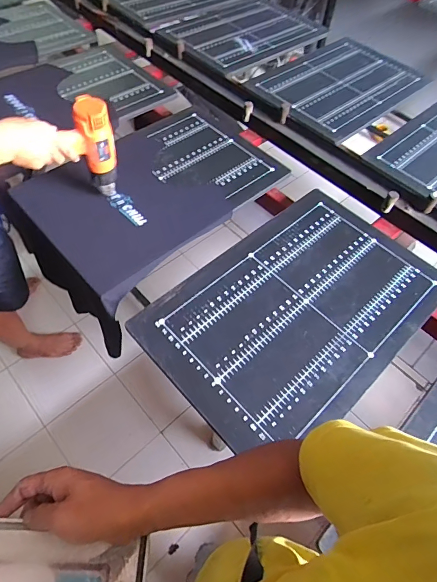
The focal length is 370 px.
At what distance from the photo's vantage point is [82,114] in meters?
0.672

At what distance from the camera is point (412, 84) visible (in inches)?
47.69

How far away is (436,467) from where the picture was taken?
0.858 ft

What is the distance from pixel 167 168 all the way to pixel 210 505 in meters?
0.777

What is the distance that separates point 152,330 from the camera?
0.707 m

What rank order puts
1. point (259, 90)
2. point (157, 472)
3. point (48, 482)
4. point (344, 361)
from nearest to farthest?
point (48, 482) < point (344, 361) < point (259, 90) < point (157, 472)

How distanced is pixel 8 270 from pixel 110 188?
0.370 meters

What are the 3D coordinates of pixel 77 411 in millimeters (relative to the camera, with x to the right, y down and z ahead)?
(-519, 445, 1389)

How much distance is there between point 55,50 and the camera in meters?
1.208

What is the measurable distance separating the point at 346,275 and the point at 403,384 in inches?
35.20

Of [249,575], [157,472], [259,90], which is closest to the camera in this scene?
[249,575]

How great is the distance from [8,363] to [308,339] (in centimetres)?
124.0

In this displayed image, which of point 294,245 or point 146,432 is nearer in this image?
point 294,245

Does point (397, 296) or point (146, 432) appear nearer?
point (397, 296)

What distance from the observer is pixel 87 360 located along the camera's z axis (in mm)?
1472

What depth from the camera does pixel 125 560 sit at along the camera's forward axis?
1.228 feet

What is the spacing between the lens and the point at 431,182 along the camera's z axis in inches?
37.17

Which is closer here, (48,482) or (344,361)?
(48,482)

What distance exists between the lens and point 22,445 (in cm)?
131.4

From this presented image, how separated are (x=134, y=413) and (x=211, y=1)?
65.54 inches

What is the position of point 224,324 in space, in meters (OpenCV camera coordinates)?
(0.012, 0.065, 0.724)

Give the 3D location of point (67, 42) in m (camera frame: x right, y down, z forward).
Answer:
(-0.507, -0.832, 1.226)

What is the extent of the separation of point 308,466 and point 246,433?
0.841 feet
